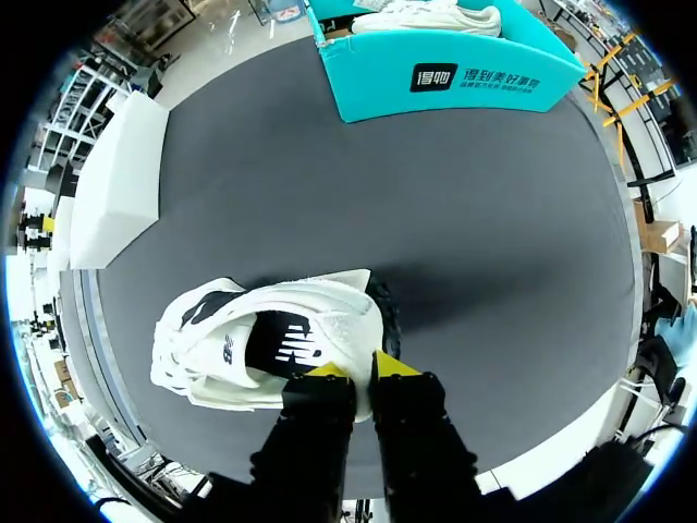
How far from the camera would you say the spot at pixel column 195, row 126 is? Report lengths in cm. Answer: 29.7
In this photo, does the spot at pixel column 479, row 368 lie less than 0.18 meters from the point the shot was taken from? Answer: No.
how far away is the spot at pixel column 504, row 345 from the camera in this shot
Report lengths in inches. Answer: 10.9
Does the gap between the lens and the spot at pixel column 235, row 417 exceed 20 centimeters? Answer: Yes.
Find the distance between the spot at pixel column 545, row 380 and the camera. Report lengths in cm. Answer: 27.1
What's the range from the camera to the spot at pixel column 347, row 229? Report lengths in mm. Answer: 285
